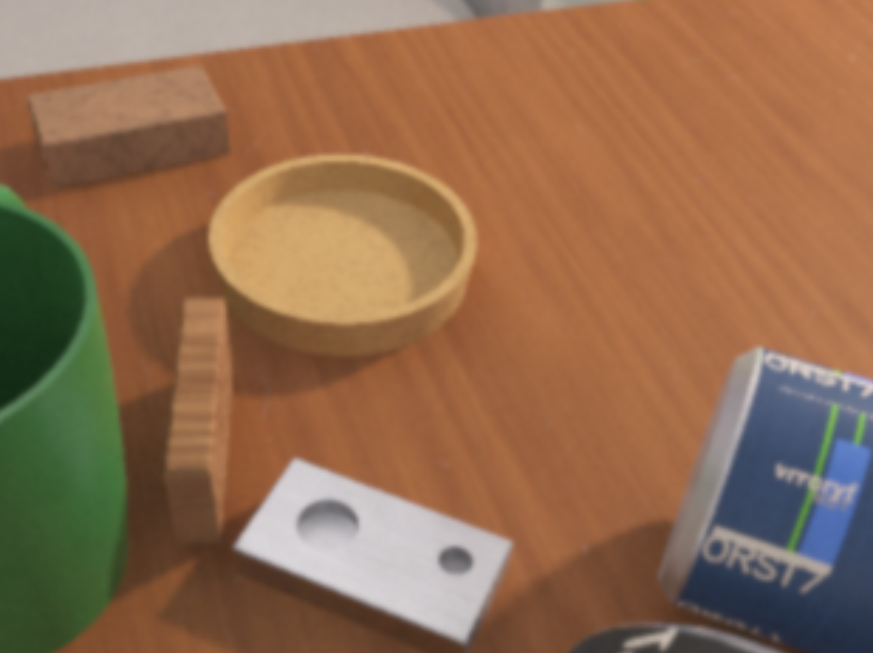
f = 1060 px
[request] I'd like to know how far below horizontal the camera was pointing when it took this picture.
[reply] 43 degrees
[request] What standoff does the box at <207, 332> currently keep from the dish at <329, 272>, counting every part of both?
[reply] 1.7 cm
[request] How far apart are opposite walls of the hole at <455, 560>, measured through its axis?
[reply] 0.9 cm
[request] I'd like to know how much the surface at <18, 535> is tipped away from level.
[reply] 87 degrees
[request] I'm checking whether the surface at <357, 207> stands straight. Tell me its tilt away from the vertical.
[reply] 90 degrees
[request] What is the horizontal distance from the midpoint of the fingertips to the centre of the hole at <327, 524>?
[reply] 12.7 cm
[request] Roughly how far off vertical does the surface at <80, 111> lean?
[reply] 90 degrees
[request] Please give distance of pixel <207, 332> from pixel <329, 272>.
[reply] 7.1 cm
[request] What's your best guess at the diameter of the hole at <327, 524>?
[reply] 1.6 cm
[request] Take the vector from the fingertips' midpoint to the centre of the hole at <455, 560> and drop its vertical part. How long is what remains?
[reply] 11.9 cm
